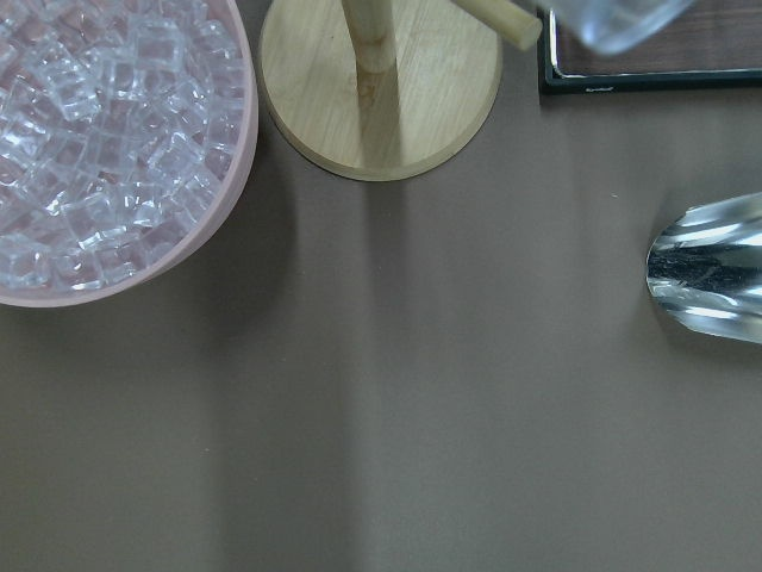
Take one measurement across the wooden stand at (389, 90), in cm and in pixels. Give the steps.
Real size ≈ 14.4 cm
Endpoints: (263, 90), (495, 90)
Size in pixels = 495 − 263 = 232 px
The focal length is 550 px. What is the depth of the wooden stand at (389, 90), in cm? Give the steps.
Distance = focal length × real size ÷ size in pixels = 550 × 14.4 ÷ 232 = 34.1 cm
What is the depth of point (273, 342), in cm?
35.1
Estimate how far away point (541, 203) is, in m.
0.345
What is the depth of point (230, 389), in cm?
35.2
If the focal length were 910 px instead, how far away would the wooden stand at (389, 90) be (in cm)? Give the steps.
Distance = focal length × real size ÷ size in pixels = 910 × 14.4 ÷ 232 = 56.5 cm
